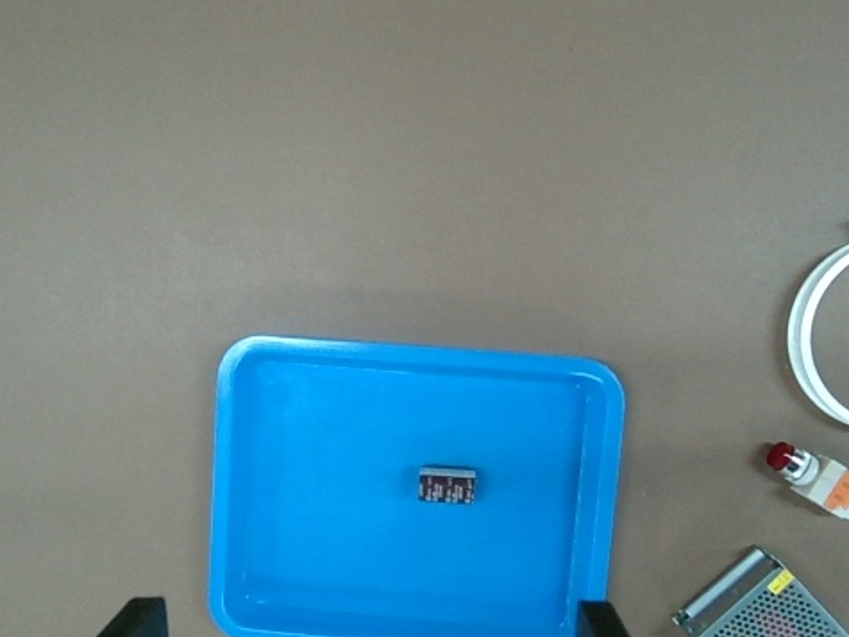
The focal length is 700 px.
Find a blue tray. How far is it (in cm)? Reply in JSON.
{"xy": [331, 559], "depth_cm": 60.5}
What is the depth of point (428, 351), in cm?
56.1
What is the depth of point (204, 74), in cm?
57.8
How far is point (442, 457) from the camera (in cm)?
59.4
